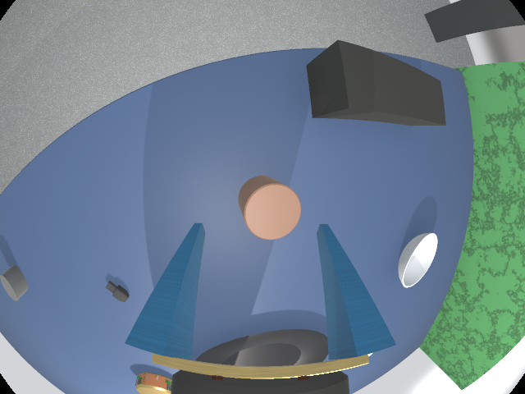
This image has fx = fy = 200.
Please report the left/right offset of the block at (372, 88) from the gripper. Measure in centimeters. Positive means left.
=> -8.7
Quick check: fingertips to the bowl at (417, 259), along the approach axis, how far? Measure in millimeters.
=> 33
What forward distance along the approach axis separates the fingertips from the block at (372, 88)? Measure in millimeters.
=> 61
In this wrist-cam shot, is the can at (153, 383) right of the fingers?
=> no
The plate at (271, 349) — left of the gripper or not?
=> no
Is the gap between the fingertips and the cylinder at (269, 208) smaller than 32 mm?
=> yes
